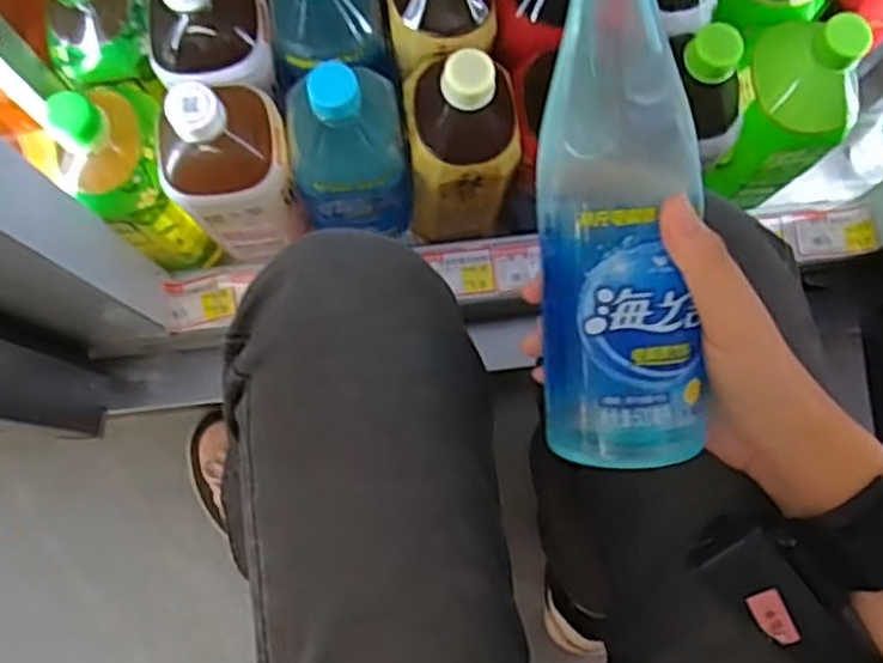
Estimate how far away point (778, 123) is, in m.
0.542
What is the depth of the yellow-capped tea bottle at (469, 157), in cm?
57.1
